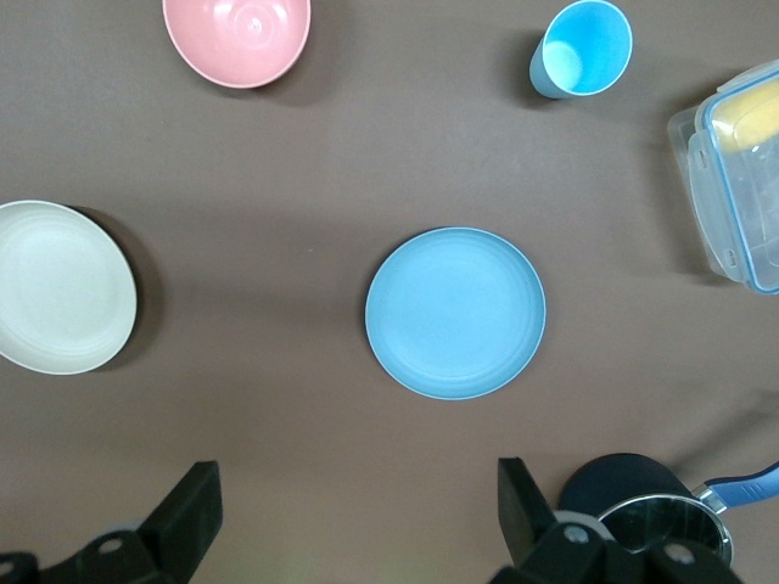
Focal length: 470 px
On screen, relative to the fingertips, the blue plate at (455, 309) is higher.
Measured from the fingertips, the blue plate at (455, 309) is 39 cm away.
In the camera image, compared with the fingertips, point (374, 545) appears lower.
